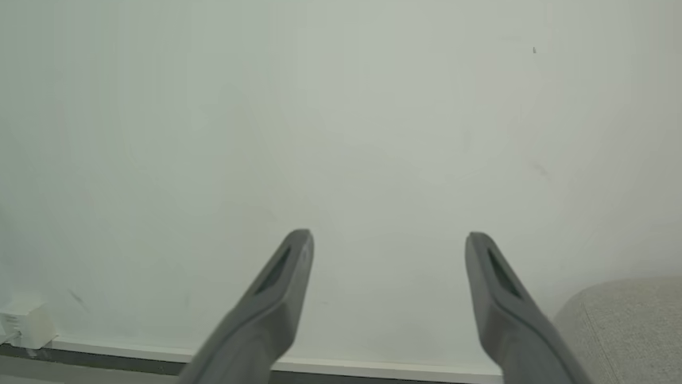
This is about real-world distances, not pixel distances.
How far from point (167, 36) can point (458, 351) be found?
27.48 inches

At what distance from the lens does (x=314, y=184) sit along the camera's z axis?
63.2 centimetres

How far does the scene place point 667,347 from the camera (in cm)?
29.6

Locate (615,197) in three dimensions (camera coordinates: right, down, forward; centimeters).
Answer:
(39.0, 0.6, 50.5)

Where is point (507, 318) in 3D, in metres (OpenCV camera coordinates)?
(0.033, 0.025, 0.073)

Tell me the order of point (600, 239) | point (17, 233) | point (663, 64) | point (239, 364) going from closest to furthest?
point (239, 364), point (663, 64), point (600, 239), point (17, 233)

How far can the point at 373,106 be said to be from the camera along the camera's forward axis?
568 mm

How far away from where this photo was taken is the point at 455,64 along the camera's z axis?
0.517 meters

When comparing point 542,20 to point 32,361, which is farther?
point 32,361

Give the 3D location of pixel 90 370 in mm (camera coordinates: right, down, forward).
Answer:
(-569, 405, 910)

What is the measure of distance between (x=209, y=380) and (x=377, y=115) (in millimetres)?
528

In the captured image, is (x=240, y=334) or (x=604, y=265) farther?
(x=604, y=265)

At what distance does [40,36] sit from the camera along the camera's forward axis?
69.2cm

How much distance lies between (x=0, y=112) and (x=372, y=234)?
2.333ft

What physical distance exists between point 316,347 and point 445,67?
21.71 inches

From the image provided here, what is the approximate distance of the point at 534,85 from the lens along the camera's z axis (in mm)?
496

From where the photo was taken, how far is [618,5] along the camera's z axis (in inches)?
17.35

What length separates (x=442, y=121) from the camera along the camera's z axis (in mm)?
546

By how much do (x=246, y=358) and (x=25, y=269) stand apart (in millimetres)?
1048

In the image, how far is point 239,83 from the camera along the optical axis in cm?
61.7

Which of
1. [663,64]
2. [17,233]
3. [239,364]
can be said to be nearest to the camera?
[239,364]

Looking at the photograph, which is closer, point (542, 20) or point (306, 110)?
point (542, 20)
